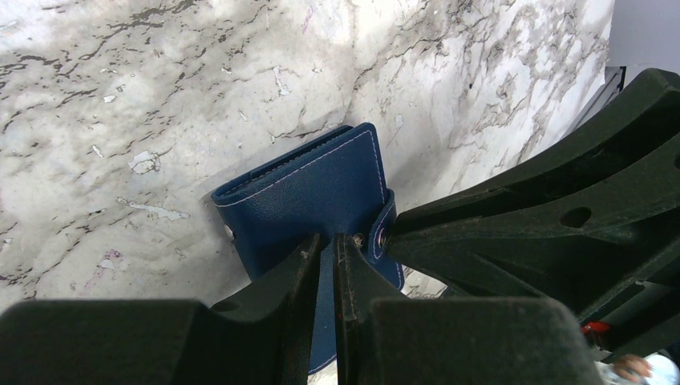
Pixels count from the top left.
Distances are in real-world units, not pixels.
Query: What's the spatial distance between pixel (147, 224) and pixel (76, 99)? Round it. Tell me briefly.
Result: About 4 centimeters, straight-line.
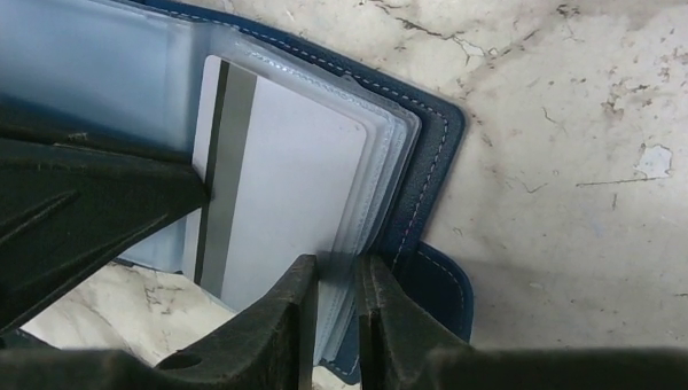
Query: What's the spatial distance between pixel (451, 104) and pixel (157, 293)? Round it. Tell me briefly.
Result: About 16 centimeters, straight-line.
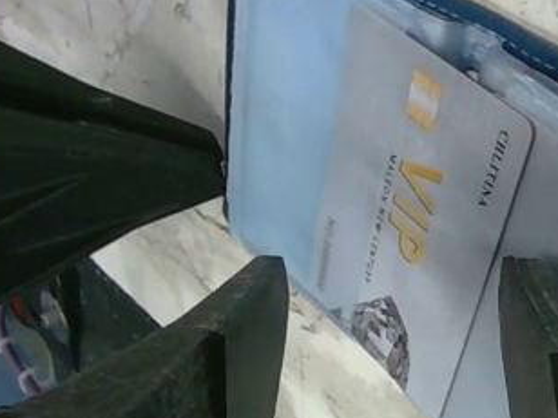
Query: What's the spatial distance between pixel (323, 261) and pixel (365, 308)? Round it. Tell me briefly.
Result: About 2 centimeters, straight-line.
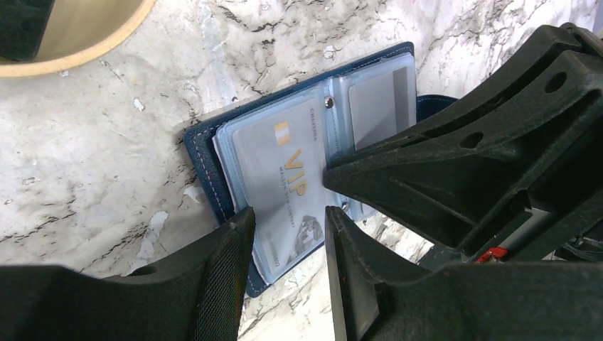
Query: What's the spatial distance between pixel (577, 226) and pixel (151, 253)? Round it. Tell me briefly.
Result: About 18 centimeters, straight-line.
